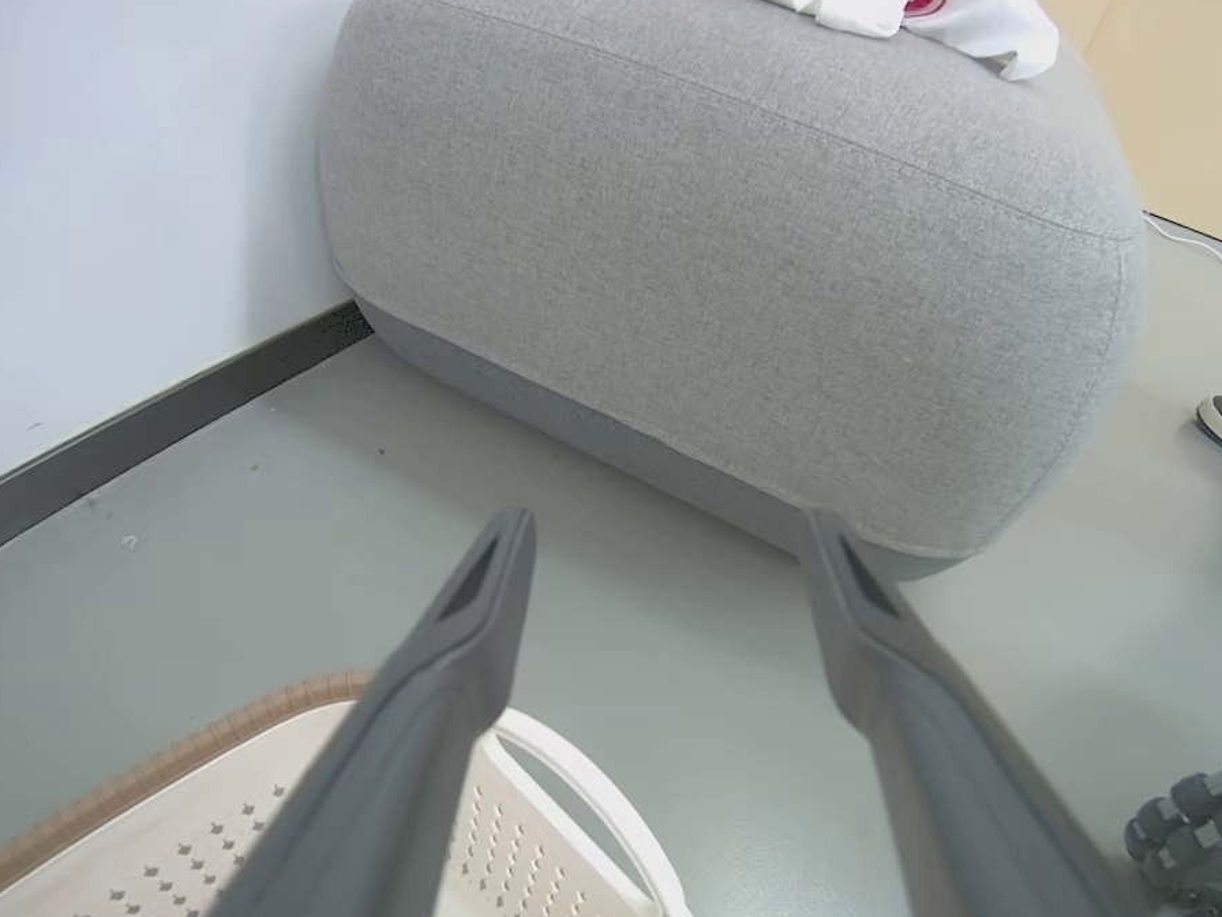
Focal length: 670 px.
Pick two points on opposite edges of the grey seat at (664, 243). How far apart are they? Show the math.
Actual size ≈ 54.5 cm
Edge pixels: (317, 167), (1131, 346)
Size in pixels = √((1131 − 317)² + (346 − 167)²) = 833 px
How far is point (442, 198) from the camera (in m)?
0.442
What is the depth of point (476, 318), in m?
0.487
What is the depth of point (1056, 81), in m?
0.432
